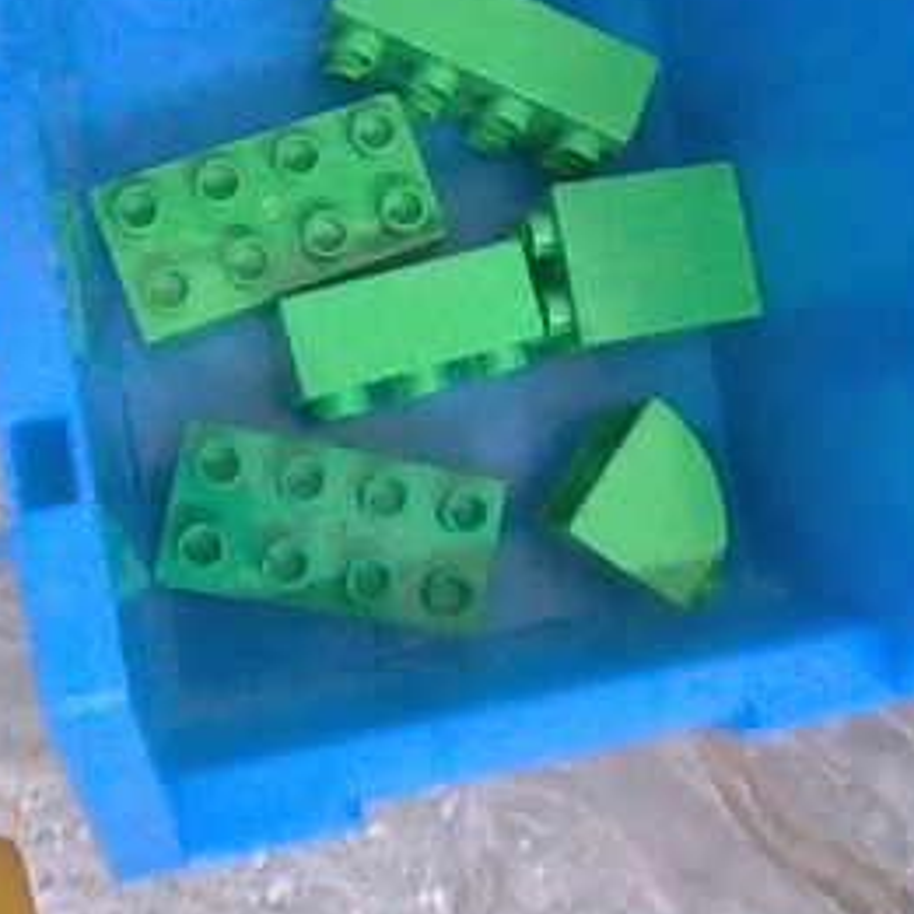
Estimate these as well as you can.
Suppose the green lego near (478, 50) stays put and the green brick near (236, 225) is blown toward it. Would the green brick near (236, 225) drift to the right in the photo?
yes
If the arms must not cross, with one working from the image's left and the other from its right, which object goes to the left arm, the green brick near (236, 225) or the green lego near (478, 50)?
the green brick
